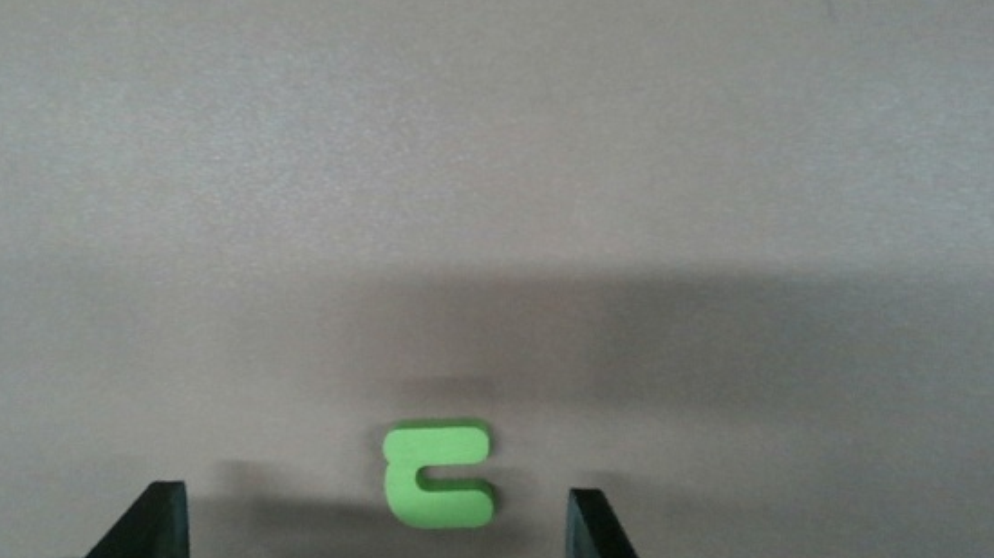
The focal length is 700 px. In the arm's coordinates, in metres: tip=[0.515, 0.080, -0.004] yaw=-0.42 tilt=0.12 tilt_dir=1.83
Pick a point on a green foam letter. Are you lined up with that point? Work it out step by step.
Green foam letter: pixel (429, 504)
Going straight down, the gripper lands at: (379, 519)
Offset right in the image ≈ 0.013 m
Offset up in the image ≈ 0.006 m
Image right, in the arm's axes = (cos(yaw), sin(yaw)) = (cos(-0.42), sin(-0.42)) = (0.913, -0.408)
Image up, in the arm's axes = (-sin(yaw), cos(yaw)) = (0.408, 0.913)
Move = offset right * image right + offset up * image up = 0.013 * (0.913, -0.408) + 0.006 * (0.408, 0.913) = (0.014, 0.000) m
New position = tip + move = (0.515, 0.080) + (0.014, 0.000) = (0.529, 0.080) m
Distance to move = sqrt(0.014^2 + 0.000^2) = 0.014 m
Lined up (within 0.02 m)? 0.014 < 0.02, so yes
